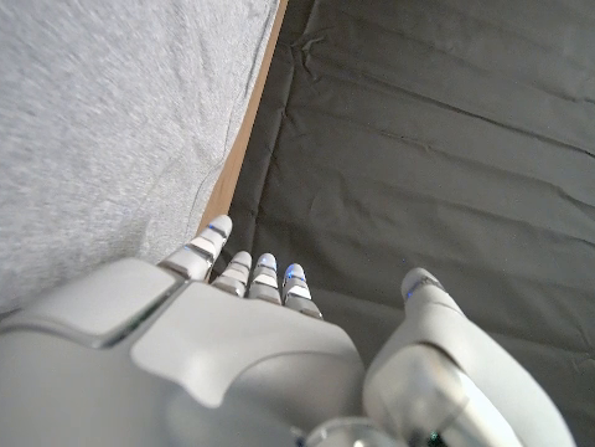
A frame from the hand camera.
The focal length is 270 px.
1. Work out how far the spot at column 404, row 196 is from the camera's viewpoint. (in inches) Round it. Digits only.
20
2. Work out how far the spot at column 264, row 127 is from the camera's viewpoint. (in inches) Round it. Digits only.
20
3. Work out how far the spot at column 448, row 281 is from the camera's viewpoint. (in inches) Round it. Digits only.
20
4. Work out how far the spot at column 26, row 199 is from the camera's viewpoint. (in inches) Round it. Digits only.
4
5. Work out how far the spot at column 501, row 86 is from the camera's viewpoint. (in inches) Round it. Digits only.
22
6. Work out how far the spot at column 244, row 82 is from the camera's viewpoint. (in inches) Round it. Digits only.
12
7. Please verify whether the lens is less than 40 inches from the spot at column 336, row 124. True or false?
True.
